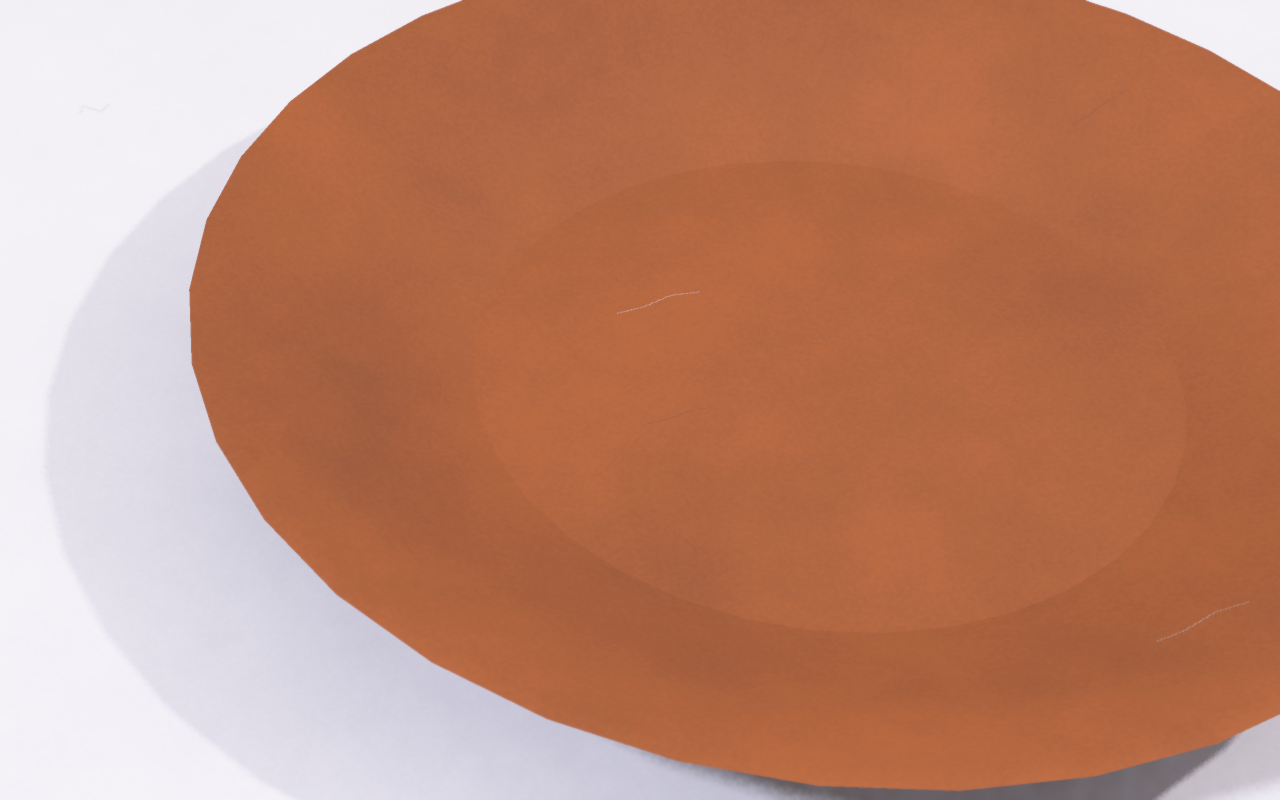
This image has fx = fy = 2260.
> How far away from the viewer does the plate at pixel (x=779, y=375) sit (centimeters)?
38.4 cm.
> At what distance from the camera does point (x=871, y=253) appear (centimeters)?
41.1 cm.
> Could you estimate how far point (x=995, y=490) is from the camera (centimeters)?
36.6 cm.
